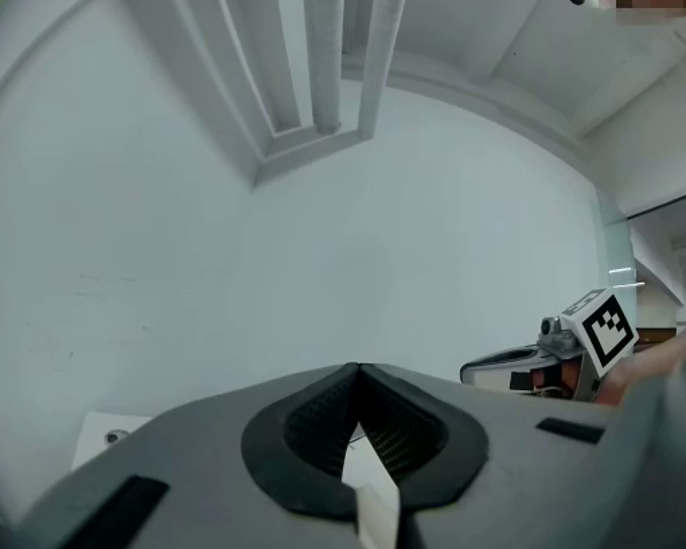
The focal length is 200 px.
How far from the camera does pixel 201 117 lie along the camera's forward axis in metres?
0.467

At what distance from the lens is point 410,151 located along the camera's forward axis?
93.7cm

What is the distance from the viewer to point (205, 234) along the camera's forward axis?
672 millimetres

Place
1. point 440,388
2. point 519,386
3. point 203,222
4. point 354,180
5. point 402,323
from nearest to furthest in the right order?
point 440,388, point 519,386, point 203,222, point 402,323, point 354,180

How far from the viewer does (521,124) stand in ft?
3.831

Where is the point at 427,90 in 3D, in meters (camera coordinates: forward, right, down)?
(1.180, 0.652, -1.466)

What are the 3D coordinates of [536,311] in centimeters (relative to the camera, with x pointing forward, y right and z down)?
(82.0, 102.9, 21.4)

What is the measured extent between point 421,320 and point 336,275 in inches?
16.50

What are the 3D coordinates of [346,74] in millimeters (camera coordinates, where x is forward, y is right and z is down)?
(1028, 0, -1361)

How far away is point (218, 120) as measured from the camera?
1.794ft

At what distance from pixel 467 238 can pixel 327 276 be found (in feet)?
2.276

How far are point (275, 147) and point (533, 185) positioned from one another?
158.6cm

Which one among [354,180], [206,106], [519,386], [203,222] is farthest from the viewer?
[354,180]

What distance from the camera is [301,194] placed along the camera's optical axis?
0.912 meters

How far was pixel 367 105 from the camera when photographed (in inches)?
29.50

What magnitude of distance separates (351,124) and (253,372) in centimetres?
134.1

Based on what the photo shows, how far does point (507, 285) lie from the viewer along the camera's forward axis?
2.757 feet

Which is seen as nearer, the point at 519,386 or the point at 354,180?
the point at 519,386

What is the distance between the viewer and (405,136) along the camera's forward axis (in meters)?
0.951

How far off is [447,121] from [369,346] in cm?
136.7

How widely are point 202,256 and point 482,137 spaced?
64.32 inches

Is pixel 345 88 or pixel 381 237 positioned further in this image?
pixel 345 88
